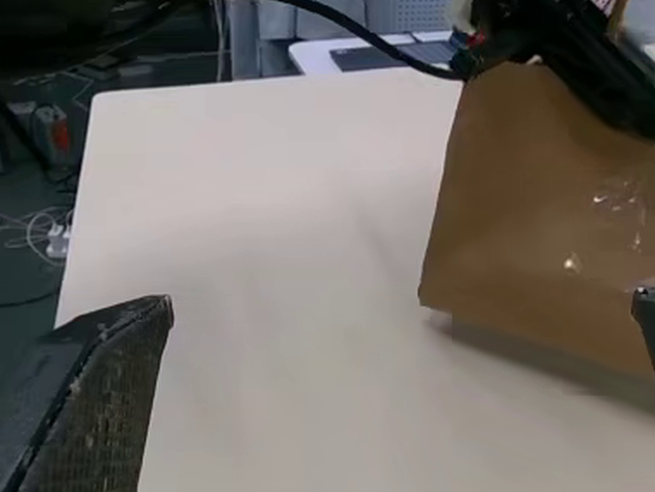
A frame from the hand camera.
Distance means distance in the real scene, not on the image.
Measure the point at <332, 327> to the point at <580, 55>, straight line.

Best guess: 18.8 cm.

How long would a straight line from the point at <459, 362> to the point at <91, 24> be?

Close to 23.6 cm.

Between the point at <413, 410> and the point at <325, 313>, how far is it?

My estimate is 8.4 cm.

